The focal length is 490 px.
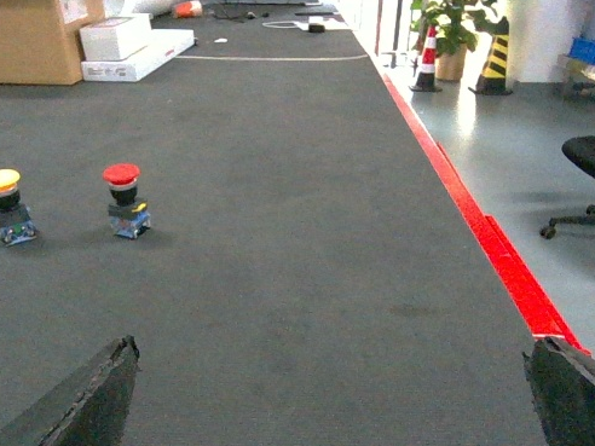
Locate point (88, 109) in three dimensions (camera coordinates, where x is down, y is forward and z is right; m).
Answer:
(-0.235, 1.003, -0.431)

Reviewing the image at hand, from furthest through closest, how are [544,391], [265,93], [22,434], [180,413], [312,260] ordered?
1. [265,93]
2. [312,260]
3. [180,413]
4. [544,391]
5. [22,434]

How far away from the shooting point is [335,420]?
0.344 metres

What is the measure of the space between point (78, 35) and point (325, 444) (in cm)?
117.5

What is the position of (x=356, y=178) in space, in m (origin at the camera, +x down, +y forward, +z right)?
(-0.066, 0.728, 0.087)

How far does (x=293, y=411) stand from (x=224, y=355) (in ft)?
0.254

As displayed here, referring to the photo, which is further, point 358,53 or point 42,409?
point 358,53

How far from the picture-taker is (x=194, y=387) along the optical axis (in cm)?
36.5

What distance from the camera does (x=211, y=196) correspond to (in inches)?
26.03

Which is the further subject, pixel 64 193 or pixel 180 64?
pixel 180 64

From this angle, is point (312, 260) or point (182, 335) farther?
point (312, 260)

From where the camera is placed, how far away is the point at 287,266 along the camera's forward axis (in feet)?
1.678

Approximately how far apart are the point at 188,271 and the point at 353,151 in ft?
1.384

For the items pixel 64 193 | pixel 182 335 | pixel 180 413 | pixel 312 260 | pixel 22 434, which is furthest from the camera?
pixel 64 193

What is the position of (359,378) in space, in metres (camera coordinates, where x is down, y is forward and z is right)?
(0.122, 0.377, 0.049)

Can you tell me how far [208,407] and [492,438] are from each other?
202 millimetres

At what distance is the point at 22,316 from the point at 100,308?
6.9cm

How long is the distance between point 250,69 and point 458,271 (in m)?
0.999

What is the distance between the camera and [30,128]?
0.899 metres

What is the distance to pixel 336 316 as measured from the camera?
17.45 inches

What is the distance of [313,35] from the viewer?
1875 mm

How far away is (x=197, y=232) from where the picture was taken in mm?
569

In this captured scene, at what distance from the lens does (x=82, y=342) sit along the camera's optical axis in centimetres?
40.3
